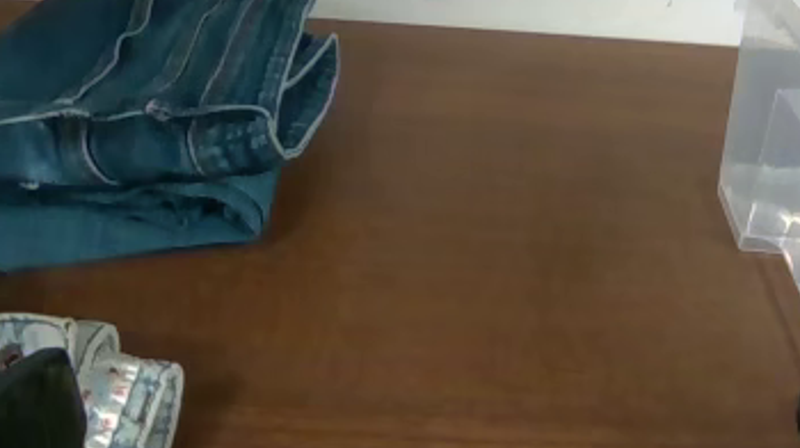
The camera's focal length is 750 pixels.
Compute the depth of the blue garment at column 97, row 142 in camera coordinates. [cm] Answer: 34.7
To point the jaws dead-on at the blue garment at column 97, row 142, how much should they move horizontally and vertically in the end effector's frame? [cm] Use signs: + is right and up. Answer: [-16.4, -8.9]
